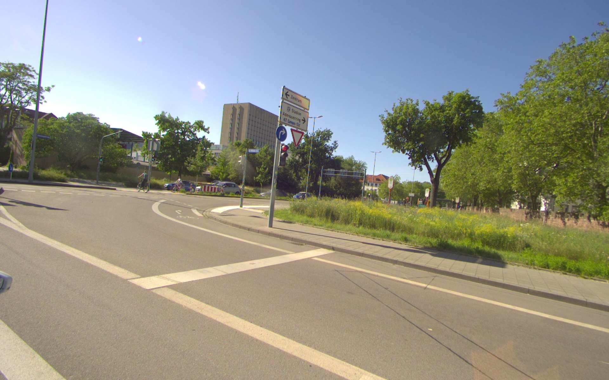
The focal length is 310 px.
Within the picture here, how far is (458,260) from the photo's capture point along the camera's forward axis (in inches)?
376

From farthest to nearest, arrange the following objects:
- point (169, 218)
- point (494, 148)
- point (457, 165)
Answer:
point (457, 165)
point (494, 148)
point (169, 218)

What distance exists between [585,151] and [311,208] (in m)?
32.1

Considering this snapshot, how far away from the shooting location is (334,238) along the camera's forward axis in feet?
36.4

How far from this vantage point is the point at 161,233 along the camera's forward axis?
895 cm

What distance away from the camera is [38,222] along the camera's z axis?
8.11 metres

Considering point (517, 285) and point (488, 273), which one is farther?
point (488, 273)

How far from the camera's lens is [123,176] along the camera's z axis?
45.8m

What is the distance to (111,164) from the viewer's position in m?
45.9

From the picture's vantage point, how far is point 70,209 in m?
11.2

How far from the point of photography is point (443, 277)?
7.72m

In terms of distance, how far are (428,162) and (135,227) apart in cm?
2388

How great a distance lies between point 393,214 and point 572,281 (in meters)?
8.84

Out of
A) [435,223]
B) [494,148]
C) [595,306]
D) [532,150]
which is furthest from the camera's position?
[494,148]

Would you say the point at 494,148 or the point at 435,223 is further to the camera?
the point at 494,148

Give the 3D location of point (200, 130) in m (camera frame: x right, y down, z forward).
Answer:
(-18.76, -11.66, 55.65)

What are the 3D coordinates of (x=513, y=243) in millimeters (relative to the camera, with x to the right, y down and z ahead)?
(7553, 1585, 11378)

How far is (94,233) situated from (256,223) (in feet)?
20.6

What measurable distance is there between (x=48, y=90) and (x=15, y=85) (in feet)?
16.1

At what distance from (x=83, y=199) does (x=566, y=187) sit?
37.3 metres

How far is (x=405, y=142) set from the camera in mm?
27032

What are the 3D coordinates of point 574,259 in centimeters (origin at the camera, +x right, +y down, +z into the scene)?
(892, 195, 1039)
